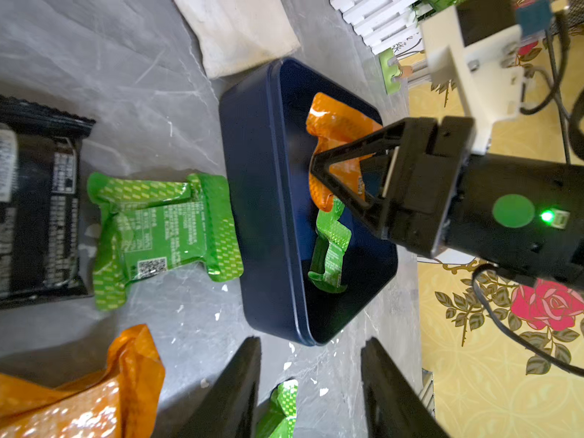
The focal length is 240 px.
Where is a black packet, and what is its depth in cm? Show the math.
Pixel: (17, 139)
Edges: (25, 100), (25, 304)
Apparent span = 304 - 100 = 204 px
Physical span ≈ 7.4 cm
Distance from the camera = focal length · physical span / apparent span = 240 · 7.4 / 204 = 8.7 cm
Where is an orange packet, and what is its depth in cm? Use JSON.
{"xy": [335, 122], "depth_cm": 19.4}
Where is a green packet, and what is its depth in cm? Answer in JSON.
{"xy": [168, 224], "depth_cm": 13.5}
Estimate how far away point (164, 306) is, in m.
0.14
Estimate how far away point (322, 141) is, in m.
0.20
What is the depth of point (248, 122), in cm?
16.4
